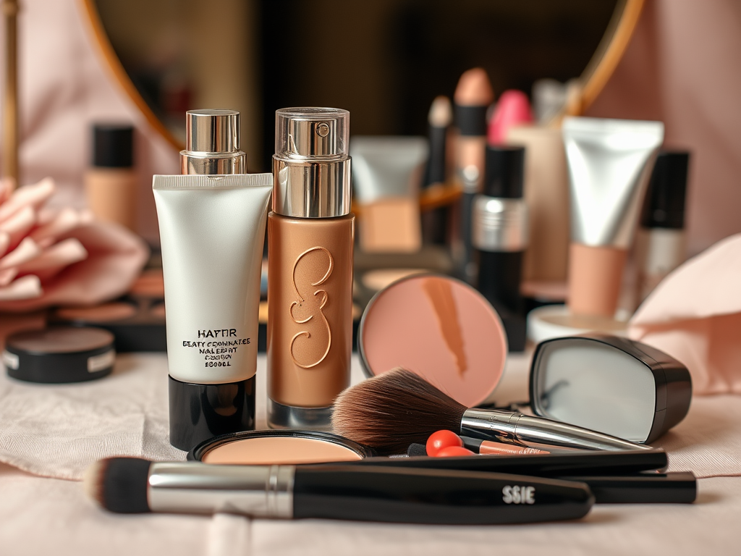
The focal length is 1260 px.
<question>Estimate the real-world distance between the makeup brush at [333, 491] and the foundation bottle at [310, 268]. Use millimeters. Use a full sentence.</question>
<answer>The Euclidean distance from the makeup brush at [333, 491] to the foundation bottle at [310, 268] measures 94 mm.</answer>
<question>The foundation bottle at [310, 268] width in millimeters? Tell me briefly.</question>
<answer>The width of the foundation bottle at [310, 268] is 31 mm.</answer>
<question>What length does the makeup brush at [333, 491] have in millimeters? Use a full sentence.</question>
<answer>The length of the makeup brush at [333, 491] is about 165 mm.</answer>
